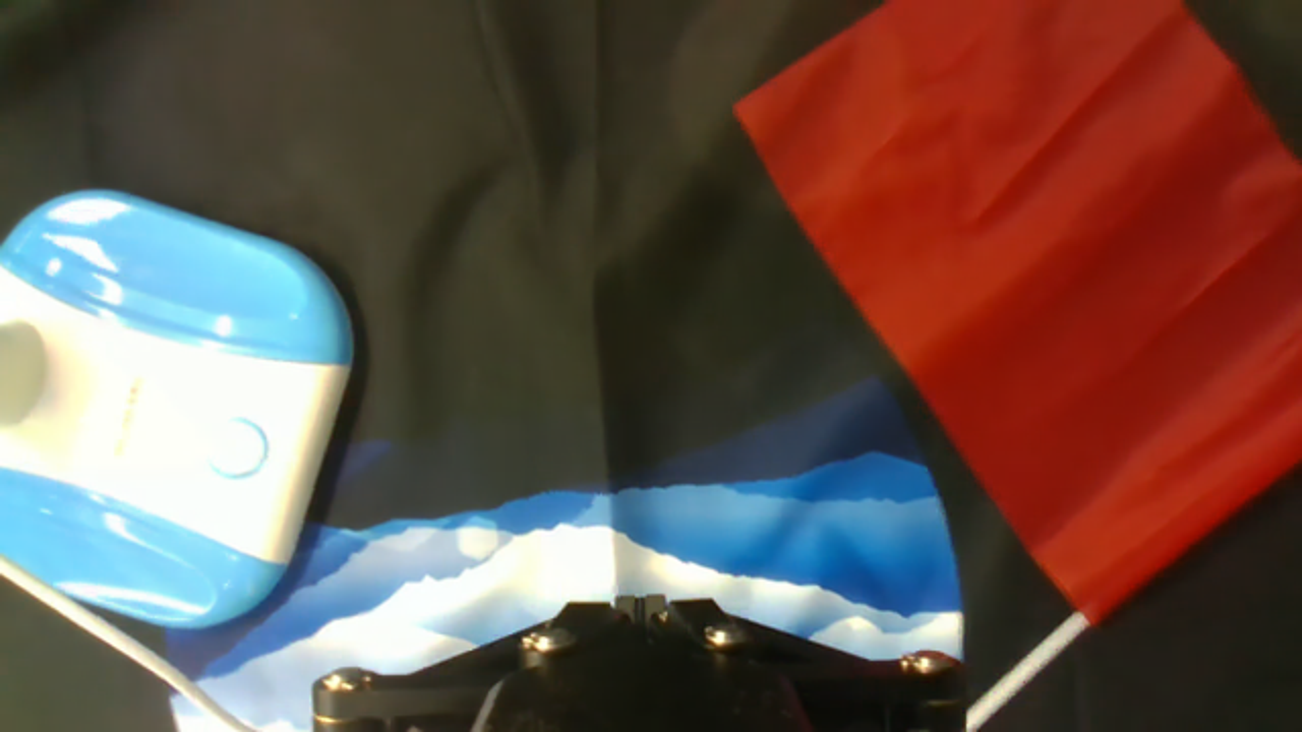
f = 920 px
Q: Grasp planning: width of the faint round button at (x=237, y=458)? Roughly is fine.
A: ~2 centimetres
